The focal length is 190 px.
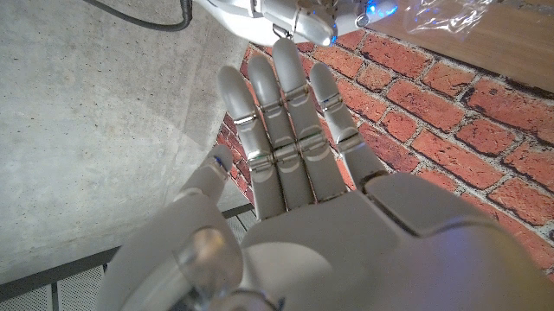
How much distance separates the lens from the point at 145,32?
729mm

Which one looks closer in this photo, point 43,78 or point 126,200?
point 43,78

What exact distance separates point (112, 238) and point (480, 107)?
68.84 inches

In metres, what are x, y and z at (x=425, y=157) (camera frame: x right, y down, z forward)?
(0.412, -0.007, 0.518)

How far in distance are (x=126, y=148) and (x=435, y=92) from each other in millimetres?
1212

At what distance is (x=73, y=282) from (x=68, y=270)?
7.6 cm

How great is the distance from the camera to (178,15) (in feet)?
2.51

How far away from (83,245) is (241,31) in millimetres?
1483

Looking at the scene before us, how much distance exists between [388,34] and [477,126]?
31.4 centimetres

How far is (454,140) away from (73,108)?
1233mm

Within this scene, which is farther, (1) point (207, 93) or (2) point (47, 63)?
(1) point (207, 93)

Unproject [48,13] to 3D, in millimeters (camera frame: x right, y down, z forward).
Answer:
(-658, -397, 564)

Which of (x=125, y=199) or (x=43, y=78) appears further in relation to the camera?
(x=125, y=199)

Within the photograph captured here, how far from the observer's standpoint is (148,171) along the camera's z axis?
108.3cm

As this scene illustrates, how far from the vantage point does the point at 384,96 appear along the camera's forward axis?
0.57m

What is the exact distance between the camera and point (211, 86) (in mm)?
1031

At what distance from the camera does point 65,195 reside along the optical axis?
2.870 feet

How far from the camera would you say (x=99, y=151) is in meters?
0.86

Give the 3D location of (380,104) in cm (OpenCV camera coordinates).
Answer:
(32.4, -15.6, 57.8)

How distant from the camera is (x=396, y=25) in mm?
472

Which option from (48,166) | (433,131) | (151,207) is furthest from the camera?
(151,207)

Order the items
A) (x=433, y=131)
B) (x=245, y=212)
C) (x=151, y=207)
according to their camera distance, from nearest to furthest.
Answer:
(x=433, y=131), (x=151, y=207), (x=245, y=212)

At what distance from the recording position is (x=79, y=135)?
0.78 metres
